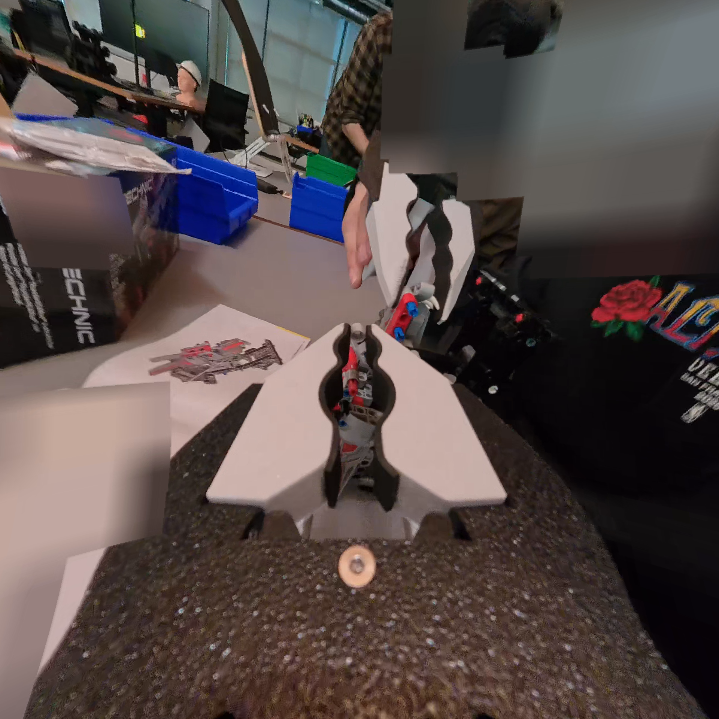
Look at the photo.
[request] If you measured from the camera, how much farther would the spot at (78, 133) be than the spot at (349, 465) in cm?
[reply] ~8.8 centimeters
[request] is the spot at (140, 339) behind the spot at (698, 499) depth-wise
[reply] yes
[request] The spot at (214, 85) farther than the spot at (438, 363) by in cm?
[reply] ~303.9 centimeters
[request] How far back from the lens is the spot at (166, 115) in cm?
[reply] ~310.1 centimeters
